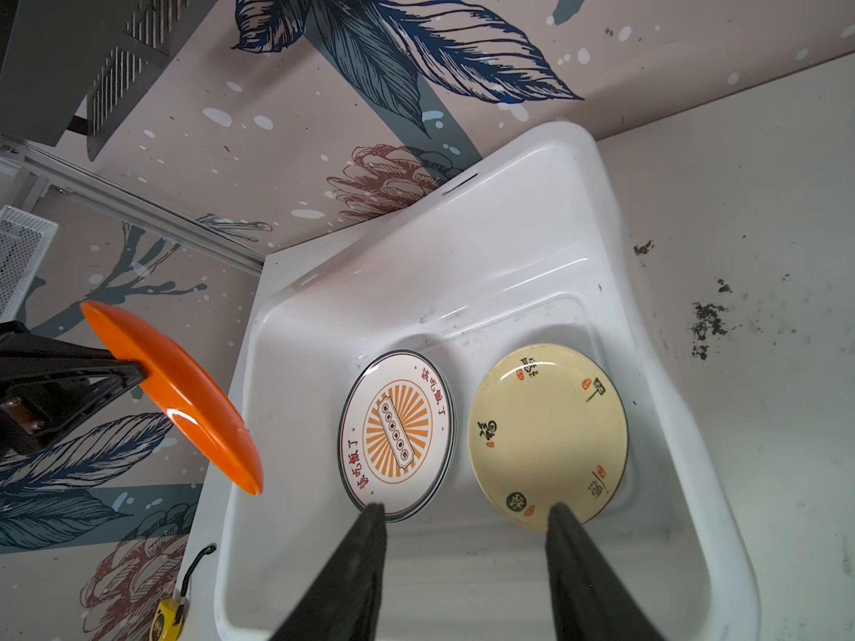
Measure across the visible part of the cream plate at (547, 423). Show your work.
Actual size: about 15.3 cm
Opposite edges: (470, 452), (625, 418)
Size in pixels = sqrt((625 - 470)^2 + (452 - 418)^2) = 159 px
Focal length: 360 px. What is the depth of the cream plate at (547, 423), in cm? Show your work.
Depth = focal length * actual size / size in pixels = 360 * 15.3 / 159 = 34.6 cm
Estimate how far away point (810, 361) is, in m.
0.263
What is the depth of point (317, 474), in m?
0.439
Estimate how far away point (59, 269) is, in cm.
60.3
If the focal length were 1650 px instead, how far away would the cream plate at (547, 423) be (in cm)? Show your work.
Depth = focal length * actual size / size in pixels = 1650 * 15.3 / 159 = 158.8 cm
